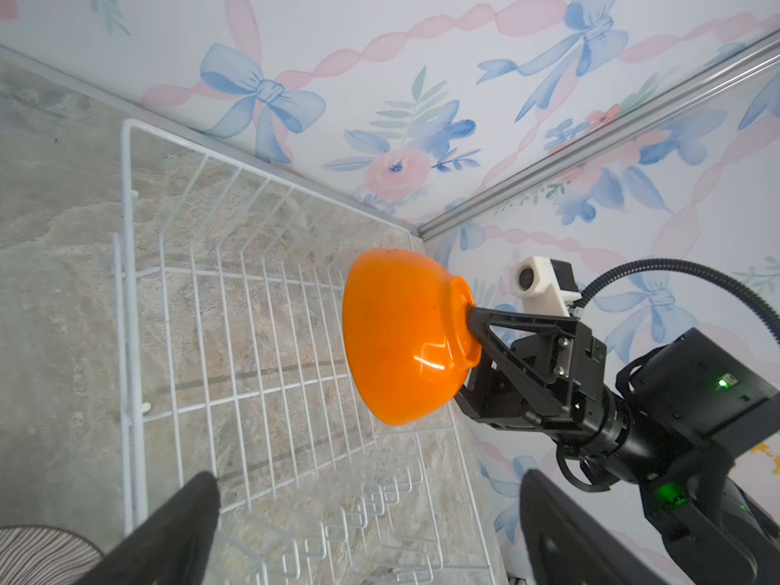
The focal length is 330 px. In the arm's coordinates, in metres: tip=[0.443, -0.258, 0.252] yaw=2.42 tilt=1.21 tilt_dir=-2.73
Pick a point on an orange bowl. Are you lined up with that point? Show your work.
Orange bowl: pixel (411, 346)
Where the gripper would land if lowered vertically: (112, 504)
Gap right in the image ≈ 0.071 m
Gap up in the image ≈ 0.073 m
Image right, in the arm's axes = (cos(yaw), sin(yaw)) = (cos(2.42), sin(2.42)) = (-0.751, 0.661)
Image up, in the arm's axes = (-sin(yaw), cos(yaw)) = (-0.661, -0.751)
Move = gap right · image right + gap up · image up = 0.071 · (-0.751, 0.661) + 0.073 · (-0.661, -0.751) = (-0.102, -0.008) m
Goal = tip + move = (0.443, -0.258) + (-0.102, -0.008) = (0.341, -0.266) m
Distance to move = √((-0.102)² + (-0.008)²) = 0.102 m
Lined up (within 0.02 m)? 0.102 ≥ 0.02, so no
